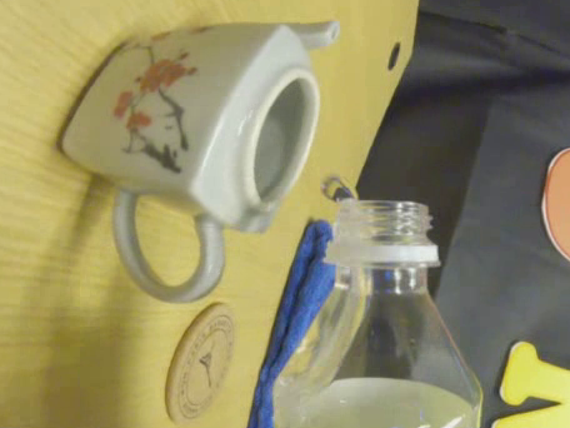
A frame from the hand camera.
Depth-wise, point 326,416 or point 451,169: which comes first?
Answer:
Point 326,416.
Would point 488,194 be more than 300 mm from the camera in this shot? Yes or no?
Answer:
Yes.
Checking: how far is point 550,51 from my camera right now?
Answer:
805 mm.
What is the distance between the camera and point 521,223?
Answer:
655 mm.
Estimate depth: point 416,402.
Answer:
84 mm.
